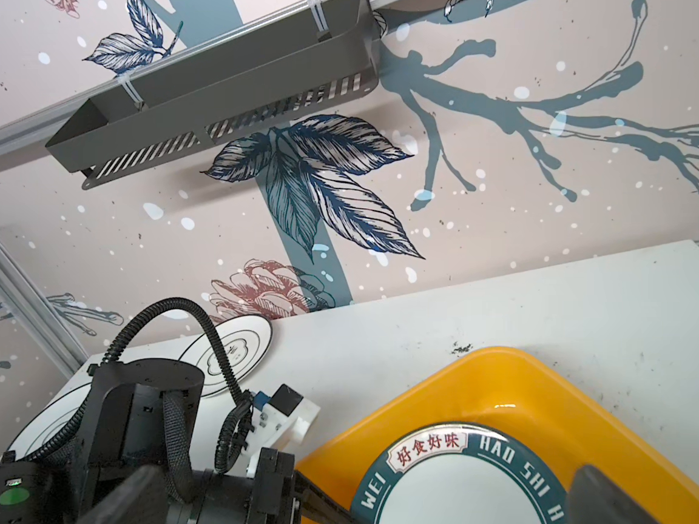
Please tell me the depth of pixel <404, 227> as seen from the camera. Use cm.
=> It's 65.1 centimeters away.
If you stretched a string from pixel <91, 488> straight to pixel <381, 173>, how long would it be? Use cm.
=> Close to 48.4 centimeters.
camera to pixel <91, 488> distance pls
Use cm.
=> Its depth is about 26.7 centimeters.
